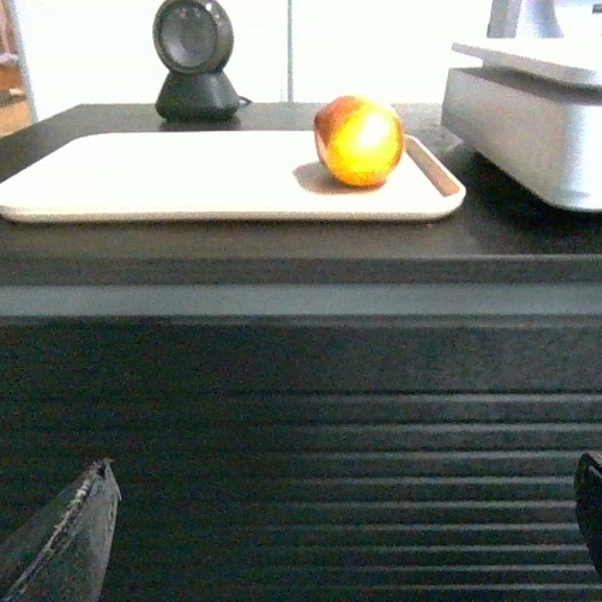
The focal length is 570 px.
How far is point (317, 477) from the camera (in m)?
0.370
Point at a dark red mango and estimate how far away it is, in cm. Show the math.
Position in the image: (357, 140)
Edge pixels: (359, 96), (359, 186)
Size in the image = 186 - 96 = 90 px
Physical size ≈ 6.6 cm
Depth = focal length × physical size / size in the image = 570 × 6.6 / 90 = 41.8 cm
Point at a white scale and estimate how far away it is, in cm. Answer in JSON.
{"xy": [590, 129], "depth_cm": 29.6}
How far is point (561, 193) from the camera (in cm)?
31.6
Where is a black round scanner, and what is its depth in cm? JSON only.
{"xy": [195, 55], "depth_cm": 65.9}
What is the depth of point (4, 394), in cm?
34.5
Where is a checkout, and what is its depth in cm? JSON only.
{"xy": [279, 409], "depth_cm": 34.4}
